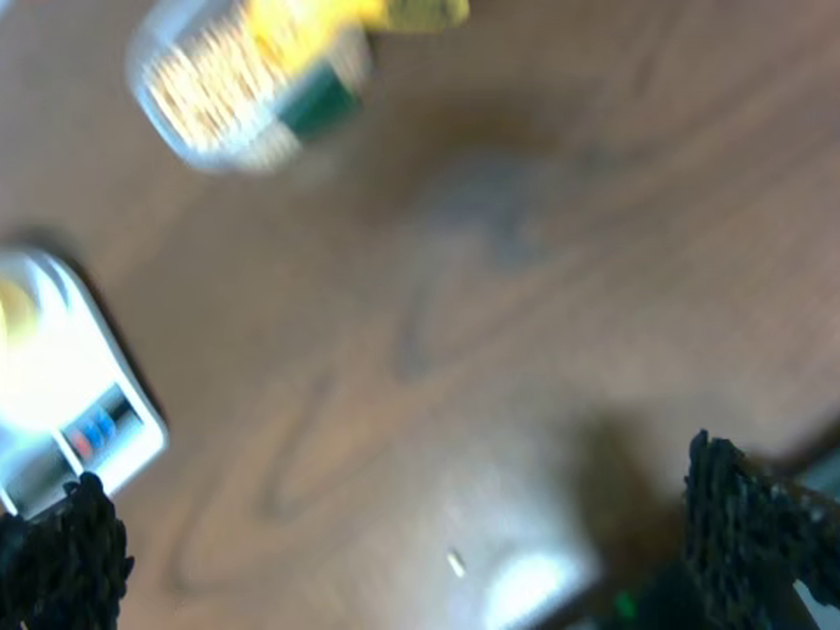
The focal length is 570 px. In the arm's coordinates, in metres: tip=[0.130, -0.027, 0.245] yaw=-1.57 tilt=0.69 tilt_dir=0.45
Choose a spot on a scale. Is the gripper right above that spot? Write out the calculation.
Scale: at (74, 422)
Spot straight below the gripper: (532, 445)
Gap right in the picture ≈ -0.336 m
Gap up in the picture ≈ 0.009 m
Picture right, in the arm's axes = (cos(yaw), sin(yaw)) = (cos(-1.57), sin(-1.57)) = (0.001, -1.000)
Picture up, in the arm's axes = (-sin(yaw), cos(yaw)) = (1.000, 0.001)
Move = gap right × picture right + gap up × picture up = -0.336 × (0.001, -1.000) + 0.009 × (1.000, 0.001) = (0.009, 0.336) m
Goal = tip + move = (0.130, -0.027) + (0.009, 0.336) = (0.139, 0.309) m
Length of the move = √(0.009² + 0.336²) = 0.336 m
Lined up (within 0.02 m)? 0.336 ≥ 0.02, so no
